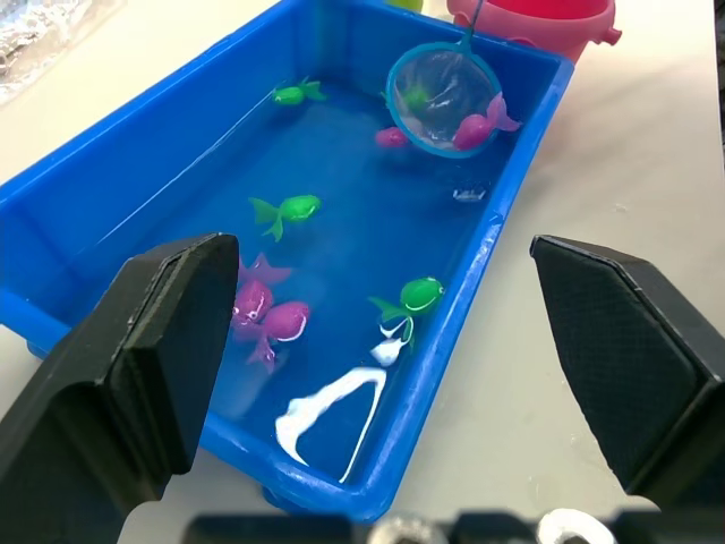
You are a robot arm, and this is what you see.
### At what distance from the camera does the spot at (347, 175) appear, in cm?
approx. 28.8 cm

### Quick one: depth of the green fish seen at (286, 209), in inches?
approx. 10.2 in

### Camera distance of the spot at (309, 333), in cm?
approx. 21.5 cm

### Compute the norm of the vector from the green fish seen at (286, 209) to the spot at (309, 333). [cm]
approx. 8.0 cm

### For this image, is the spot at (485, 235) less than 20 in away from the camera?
yes

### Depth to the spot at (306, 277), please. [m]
approx. 0.233 m

